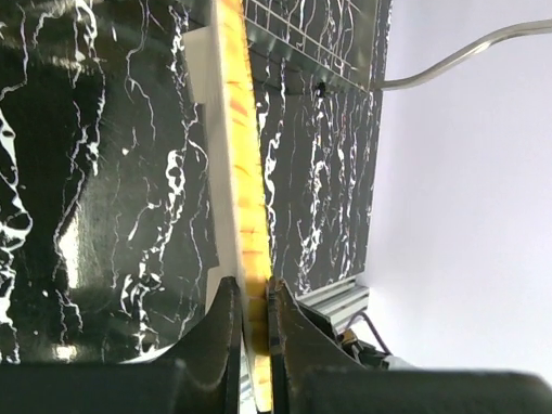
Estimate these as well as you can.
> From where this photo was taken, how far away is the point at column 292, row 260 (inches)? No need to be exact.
25
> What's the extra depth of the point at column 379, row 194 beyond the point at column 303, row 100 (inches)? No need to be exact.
12
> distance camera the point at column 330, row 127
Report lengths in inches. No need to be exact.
27
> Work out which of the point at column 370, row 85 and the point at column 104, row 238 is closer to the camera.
point at column 104, row 238
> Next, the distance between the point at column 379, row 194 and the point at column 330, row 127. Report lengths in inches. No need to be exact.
11
